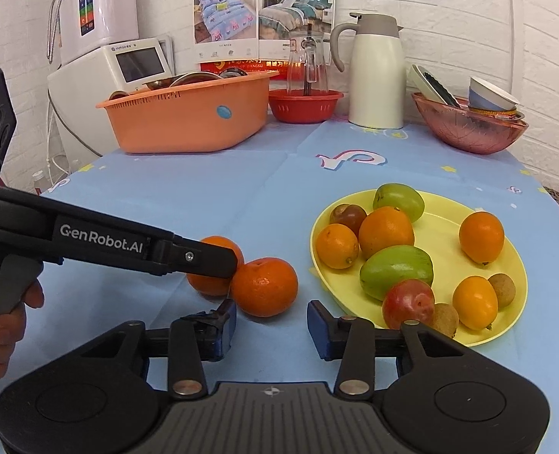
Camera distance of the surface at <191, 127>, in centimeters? In this image, the depth of the surface at <191, 127> is roughly 41.0 cm.
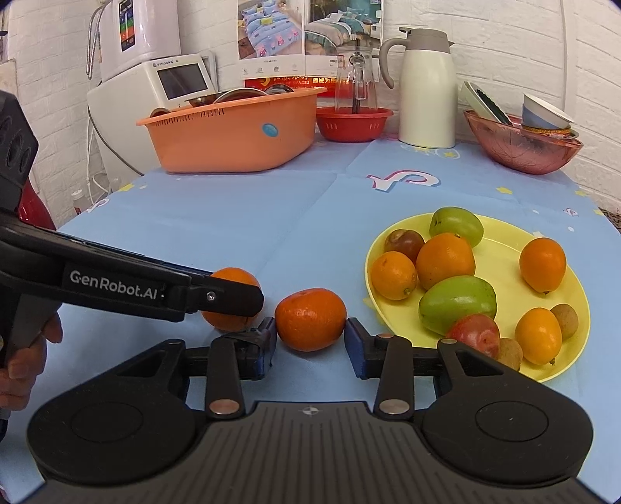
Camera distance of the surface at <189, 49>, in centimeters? In this image, the depth of the surface at <189, 49> is roughly 69.7 cm.
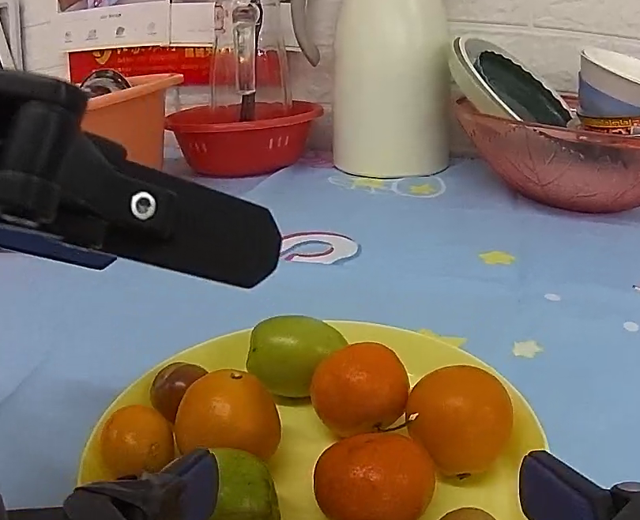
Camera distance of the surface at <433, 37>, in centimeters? In this image, the depth of the surface at <433, 37> is roughly 57.5 cm.
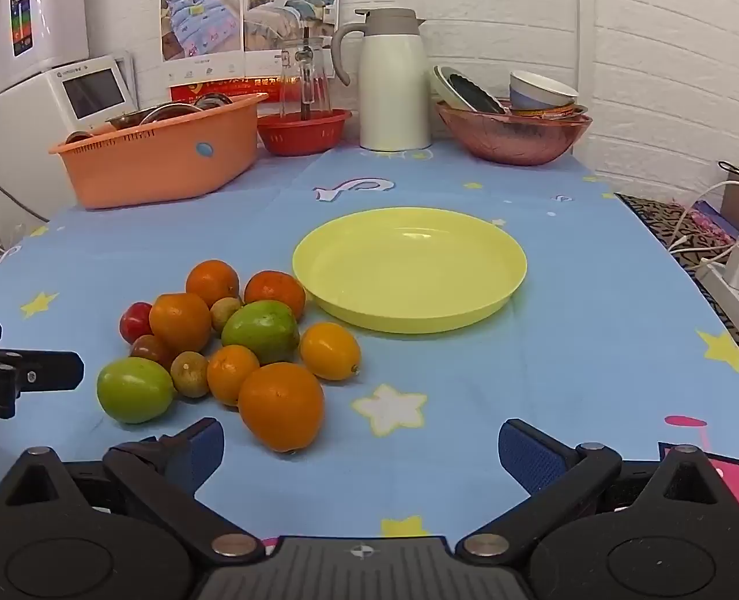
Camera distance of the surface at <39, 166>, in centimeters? In this image, the depth of the surface at <39, 166> is roughly 69.7 cm.
